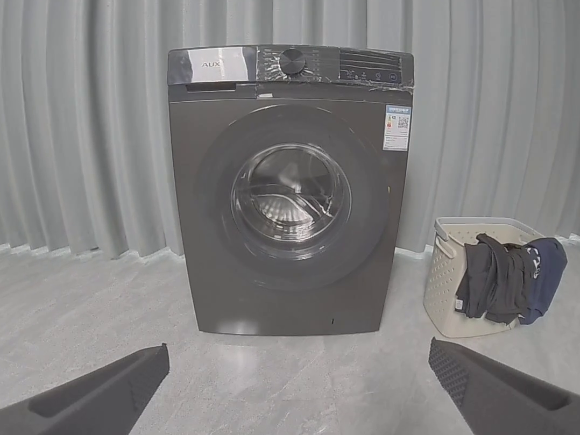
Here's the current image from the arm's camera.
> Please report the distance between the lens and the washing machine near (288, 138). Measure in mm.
~618 millimeters.
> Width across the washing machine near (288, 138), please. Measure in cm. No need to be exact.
~58 centimeters.
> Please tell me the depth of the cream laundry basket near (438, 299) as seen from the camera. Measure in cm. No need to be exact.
~85 centimeters.
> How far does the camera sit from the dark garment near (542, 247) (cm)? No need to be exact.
~67 centimeters.
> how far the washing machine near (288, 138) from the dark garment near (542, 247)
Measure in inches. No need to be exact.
~32 inches.
